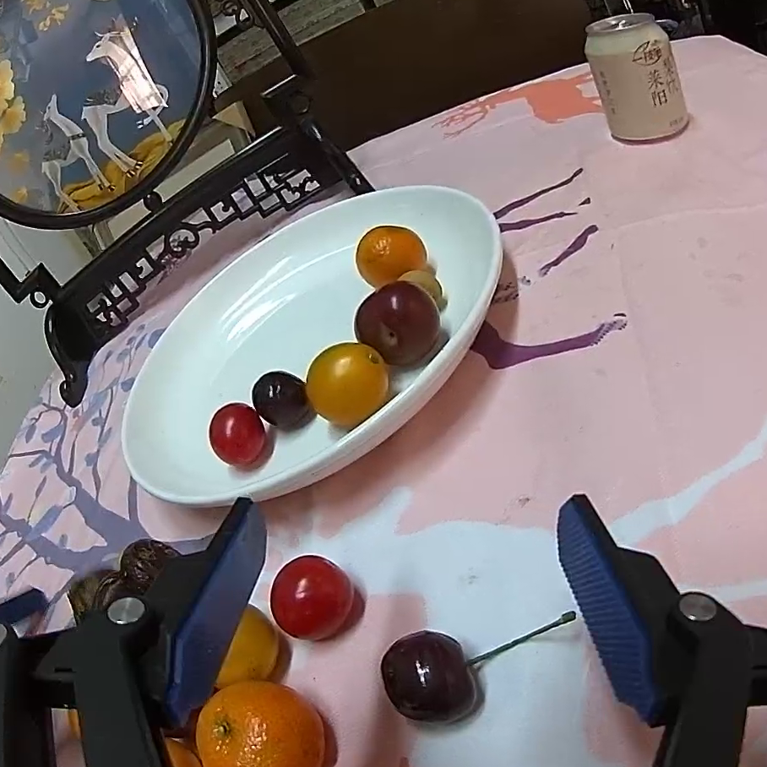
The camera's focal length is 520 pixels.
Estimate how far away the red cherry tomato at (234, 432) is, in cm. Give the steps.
Real size ≈ 3.4 cm
Edge pixels: (218, 409), (258, 466)
Apparent size = √((258 − 218)² + (466 − 409)²) = 70 px
Depth = focal length × real size ÷ apparent size = 520 × 3.4 ÷ 70 = 25.3 cm
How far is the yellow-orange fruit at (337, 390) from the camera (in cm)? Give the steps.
Real size ≈ 3.7 cm
Edge pixels: (314, 410), (380, 356)
Apparent size = √((380 − 314)² + (410 − 356)²) = 85 px
Depth = focal length × real size ÷ apparent size = 520 × 3.7 ÷ 85 = 22.6 cm
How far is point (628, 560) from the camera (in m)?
0.089
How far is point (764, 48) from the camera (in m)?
1.541
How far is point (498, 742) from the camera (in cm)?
12.6
